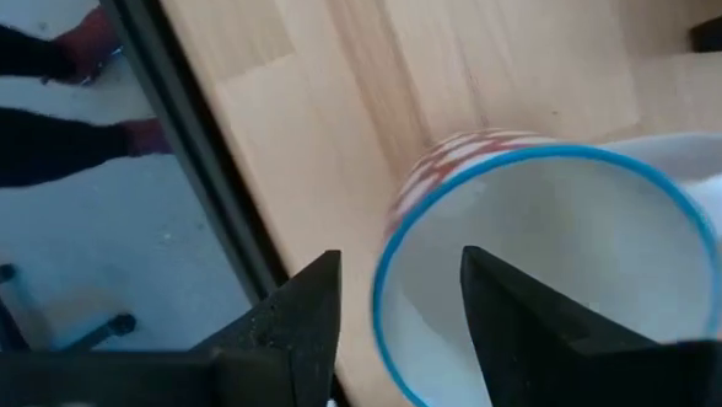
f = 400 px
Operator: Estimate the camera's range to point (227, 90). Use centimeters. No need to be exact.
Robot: About 19 cm.
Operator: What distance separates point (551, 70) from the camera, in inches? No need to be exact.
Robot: About 7 in.
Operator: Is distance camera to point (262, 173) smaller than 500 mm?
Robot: Yes.
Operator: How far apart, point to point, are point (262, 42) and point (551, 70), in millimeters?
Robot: About 132 mm.
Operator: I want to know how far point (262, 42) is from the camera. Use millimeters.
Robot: About 185 mm.
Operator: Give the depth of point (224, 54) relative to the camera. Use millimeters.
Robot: About 188 mm.
